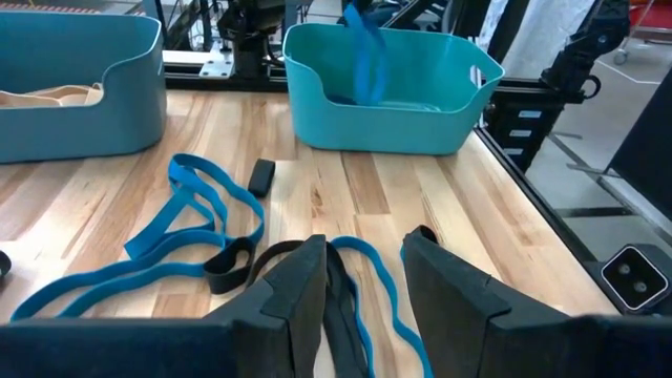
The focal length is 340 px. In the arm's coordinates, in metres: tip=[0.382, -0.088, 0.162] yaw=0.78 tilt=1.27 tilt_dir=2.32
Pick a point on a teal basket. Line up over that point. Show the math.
Teal basket: at (423, 119)
Spot straight below the gripper: below the picture
Error right in the picture ≈ 0.106 m
Error up in the picture ≈ 0.320 m
Picture right, in the arm's axes = (cos(yaw), sin(yaw)) = (cos(0.78), sin(0.78)) = (0.711, 0.703)
Picture up, in the arm's axes = (-sin(yaw), cos(yaw)) = (-0.703, 0.711)
Move = error right × picture right + error up × picture up = 0.106 × (0.711, 0.703) + 0.320 × (-0.703, 0.711) = (-0.150, 0.302) m
Goal = tip + move = (0.382, -0.088) + (-0.150, 0.302) = (0.232, 0.214) m
Distance to move = √((-0.150)² + 0.302²) = 0.337 m
Already lined up (within 0.02 m)? 0.337 ≥ 0.02, so no
